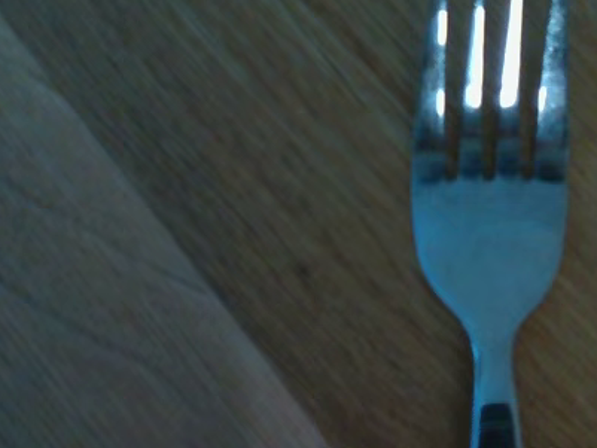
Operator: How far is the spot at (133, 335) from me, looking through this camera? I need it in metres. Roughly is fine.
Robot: About 0.17 m from the camera.
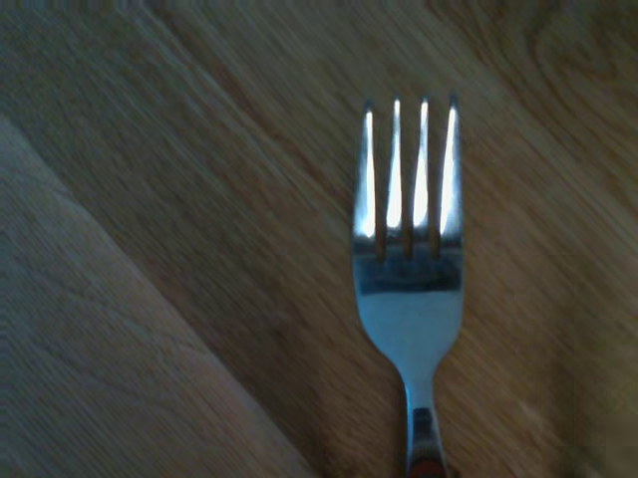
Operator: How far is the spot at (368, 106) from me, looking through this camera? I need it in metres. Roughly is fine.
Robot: About 0.16 m from the camera.
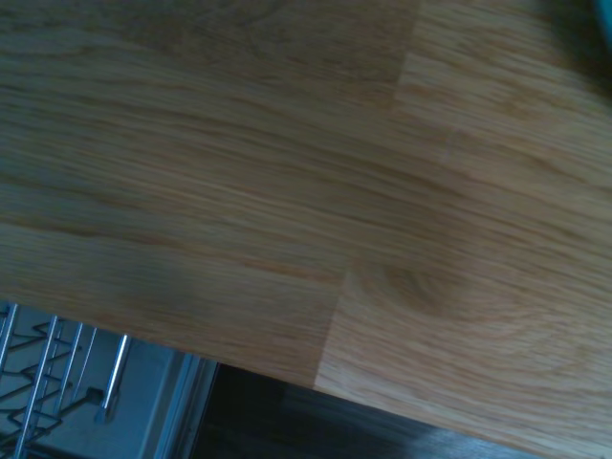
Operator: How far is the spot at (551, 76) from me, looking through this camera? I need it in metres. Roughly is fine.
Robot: About 0.21 m from the camera.
